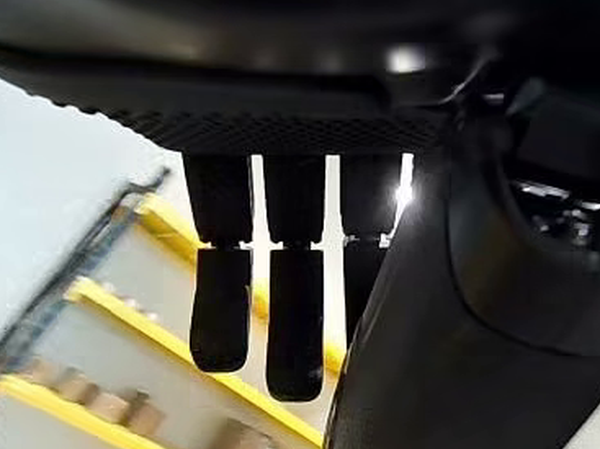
Operator: How far does the camera sit from the spot at (293,162) (inches)? Round it. Format: JSON
Robot: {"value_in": 6}
Operator: Depth reading at the spot at (478,265) (inches)? Round it. Format: JSON
Robot: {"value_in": 2}
Operator: Is the separation between the spot at (442,134) and the camera under 1.1 inches? Format: JSON
Robot: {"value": false}
Operator: Estimate the distance between the camera and the spot at (368,43). Use inches. Round it. Format: JSON
Robot: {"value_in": 2}
Operator: Between the spot at (301,149) and the spot at (532,345), which is nearer the lens? Format: JSON
Robot: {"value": "spot at (532,345)"}
Operator: How much distance separates the camera from the spot at (416,275) (inches)? Round it. Format: JSON
Robot: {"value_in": 3}
